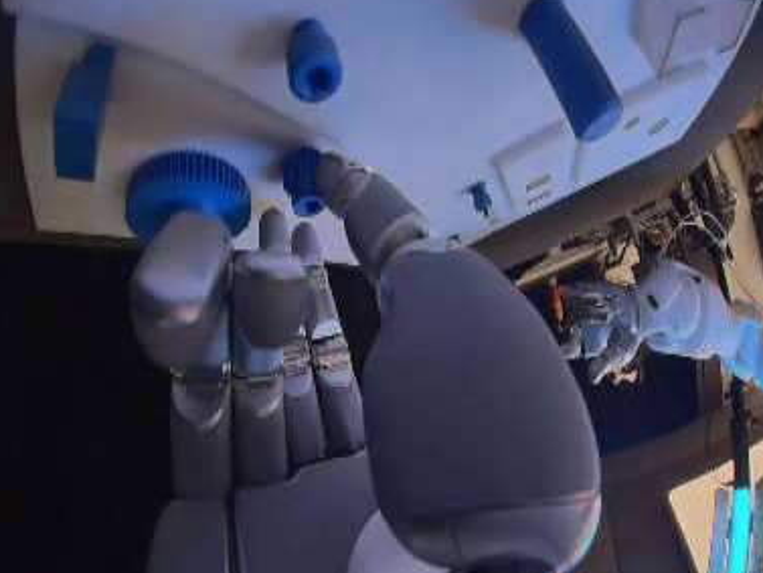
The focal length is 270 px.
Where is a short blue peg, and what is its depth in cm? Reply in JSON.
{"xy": [314, 57], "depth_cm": 5.0}
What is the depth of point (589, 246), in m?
1.235
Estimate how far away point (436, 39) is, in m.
0.068
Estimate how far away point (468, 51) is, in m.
0.074
